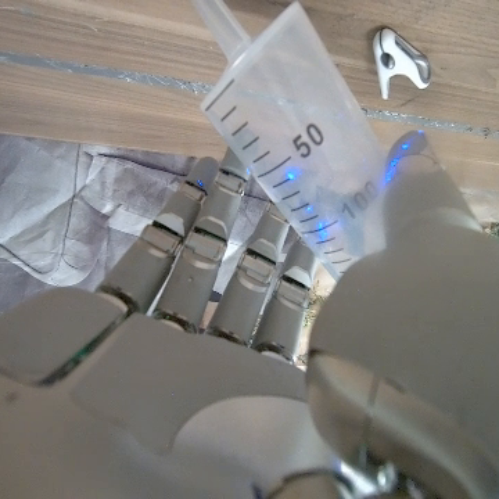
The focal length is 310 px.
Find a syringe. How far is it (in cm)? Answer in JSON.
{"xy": [298, 158], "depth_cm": 10.7}
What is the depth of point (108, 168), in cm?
53.0
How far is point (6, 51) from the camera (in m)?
0.261
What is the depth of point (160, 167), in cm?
55.0
